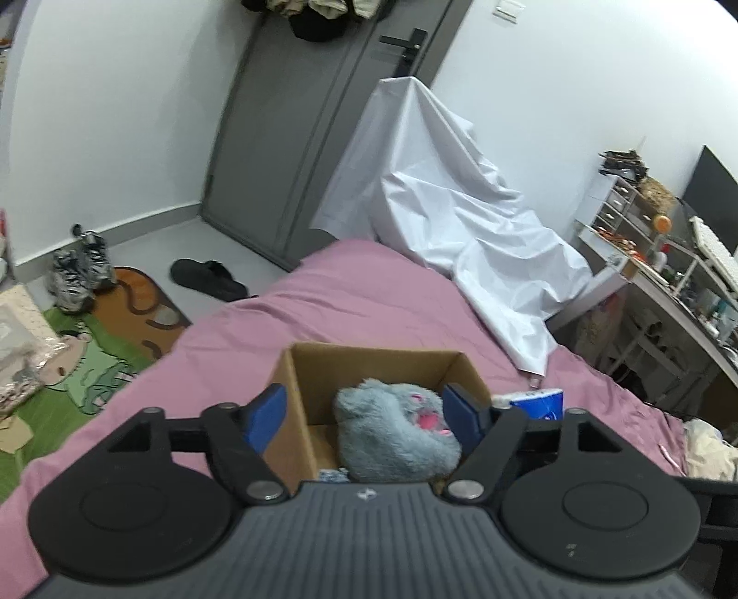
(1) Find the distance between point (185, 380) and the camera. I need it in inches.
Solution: 10.2
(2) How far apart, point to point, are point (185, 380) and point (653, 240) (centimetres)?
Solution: 111.6
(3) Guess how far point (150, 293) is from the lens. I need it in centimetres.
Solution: 92.0
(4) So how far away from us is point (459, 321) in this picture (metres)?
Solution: 0.522
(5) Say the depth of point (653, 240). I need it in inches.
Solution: 28.2
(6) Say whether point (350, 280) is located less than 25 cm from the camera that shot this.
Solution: no
